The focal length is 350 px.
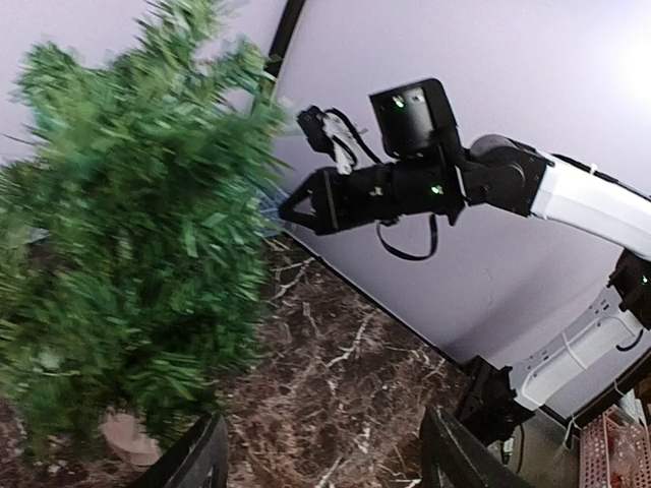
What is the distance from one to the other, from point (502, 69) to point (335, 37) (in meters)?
0.35

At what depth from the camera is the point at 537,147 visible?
19.44 inches

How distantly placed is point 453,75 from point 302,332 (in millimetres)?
522

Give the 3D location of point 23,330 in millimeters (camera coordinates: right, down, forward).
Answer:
(-141, 41, 123)

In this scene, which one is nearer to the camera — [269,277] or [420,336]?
[269,277]

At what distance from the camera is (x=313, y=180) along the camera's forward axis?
34.2cm

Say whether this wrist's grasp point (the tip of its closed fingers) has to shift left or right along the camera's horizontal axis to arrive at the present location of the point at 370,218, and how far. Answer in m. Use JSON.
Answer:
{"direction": "right", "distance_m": 0.051}

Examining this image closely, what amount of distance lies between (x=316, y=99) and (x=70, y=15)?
1.713 ft

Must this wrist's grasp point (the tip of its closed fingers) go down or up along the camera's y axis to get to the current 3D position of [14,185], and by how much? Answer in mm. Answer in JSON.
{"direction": "up", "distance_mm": 82}

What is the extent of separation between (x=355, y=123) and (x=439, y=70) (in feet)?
0.68

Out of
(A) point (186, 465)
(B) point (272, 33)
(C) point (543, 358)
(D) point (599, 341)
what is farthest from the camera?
(B) point (272, 33)

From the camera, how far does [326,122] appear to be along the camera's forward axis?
0.36 meters

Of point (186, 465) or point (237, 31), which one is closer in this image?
point (186, 465)

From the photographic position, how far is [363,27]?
1.978 feet

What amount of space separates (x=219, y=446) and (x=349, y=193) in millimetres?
292

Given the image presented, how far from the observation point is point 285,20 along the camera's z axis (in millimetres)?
668

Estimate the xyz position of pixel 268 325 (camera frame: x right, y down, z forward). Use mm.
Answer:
(-80, 131, 555)

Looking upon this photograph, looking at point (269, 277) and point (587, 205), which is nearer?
point (587, 205)

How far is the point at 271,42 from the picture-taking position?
69.7cm

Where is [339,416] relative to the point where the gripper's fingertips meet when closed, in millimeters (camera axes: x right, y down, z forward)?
(29, 192, 369)

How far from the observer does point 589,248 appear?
0.48 meters

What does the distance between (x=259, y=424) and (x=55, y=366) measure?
336mm

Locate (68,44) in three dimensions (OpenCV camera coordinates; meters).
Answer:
(-0.376, -0.305, 0.373)

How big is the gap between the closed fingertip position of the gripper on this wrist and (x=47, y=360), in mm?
138

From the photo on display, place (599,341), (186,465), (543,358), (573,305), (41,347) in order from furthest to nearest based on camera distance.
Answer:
(573,305)
(543,358)
(599,341)
(41,347)
(186,465)

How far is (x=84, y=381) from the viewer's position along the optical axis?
0.14m

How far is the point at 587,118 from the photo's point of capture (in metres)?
0.42
